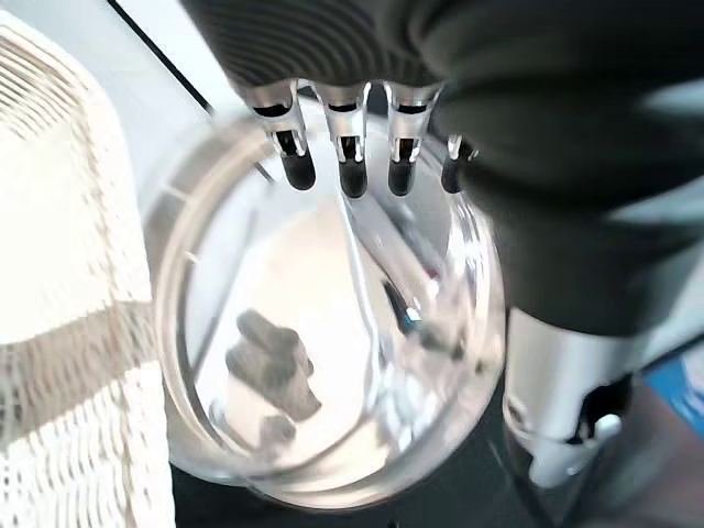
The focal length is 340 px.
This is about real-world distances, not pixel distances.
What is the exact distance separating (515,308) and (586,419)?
31mm

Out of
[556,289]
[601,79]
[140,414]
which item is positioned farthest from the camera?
[140,414]

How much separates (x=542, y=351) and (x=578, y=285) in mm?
17

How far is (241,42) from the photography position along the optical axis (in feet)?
0.22

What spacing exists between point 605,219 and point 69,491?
0.22 metres

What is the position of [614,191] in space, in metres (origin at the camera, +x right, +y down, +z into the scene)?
(0.037, -0.013, 0.050)

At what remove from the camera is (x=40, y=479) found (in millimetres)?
155

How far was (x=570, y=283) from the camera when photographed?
6.1cm

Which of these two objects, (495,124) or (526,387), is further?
(526,387)

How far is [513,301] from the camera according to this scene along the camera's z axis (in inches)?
2.81

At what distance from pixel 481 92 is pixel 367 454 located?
229 mm

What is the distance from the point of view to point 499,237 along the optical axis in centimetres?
6.6

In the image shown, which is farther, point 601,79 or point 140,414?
point 140,414

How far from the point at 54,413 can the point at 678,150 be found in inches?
9.35

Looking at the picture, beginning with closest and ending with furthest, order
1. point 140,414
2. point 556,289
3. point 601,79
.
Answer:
1. point 601,79
2. point 556,289
3. point 140,414

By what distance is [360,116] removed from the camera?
133 mm

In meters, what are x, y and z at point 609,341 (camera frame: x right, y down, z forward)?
(0.046, 0.011, 0.064)

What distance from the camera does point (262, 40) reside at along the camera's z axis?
6.4 cm

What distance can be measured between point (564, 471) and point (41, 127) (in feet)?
1.08

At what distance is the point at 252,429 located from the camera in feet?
0.80

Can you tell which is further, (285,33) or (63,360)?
(63,360)

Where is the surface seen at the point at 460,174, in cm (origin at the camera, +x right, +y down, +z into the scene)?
(2.0, -2.2, 7.0)

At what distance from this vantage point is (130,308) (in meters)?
0.18
